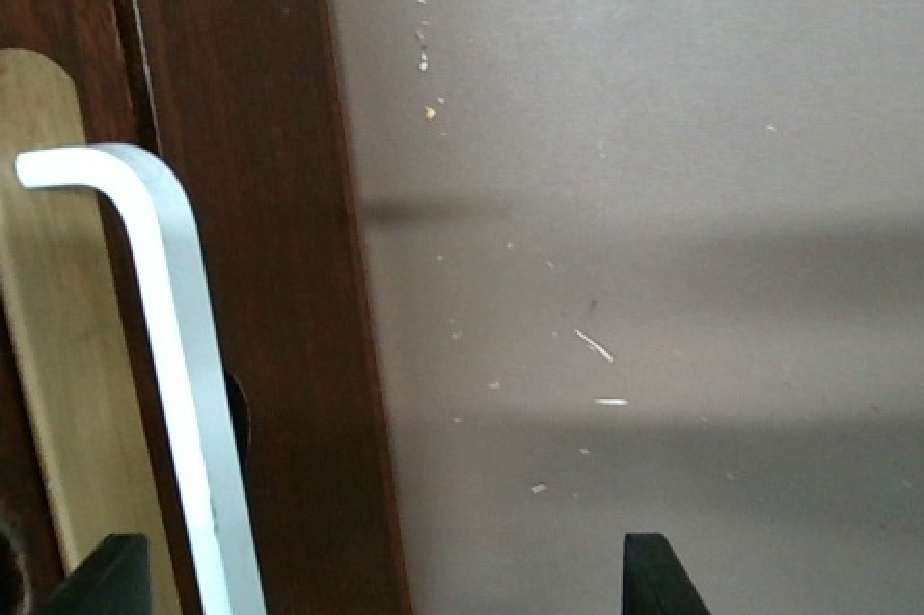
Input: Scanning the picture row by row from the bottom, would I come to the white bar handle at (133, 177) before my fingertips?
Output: no
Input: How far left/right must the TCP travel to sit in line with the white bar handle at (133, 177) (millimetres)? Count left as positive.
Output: +47
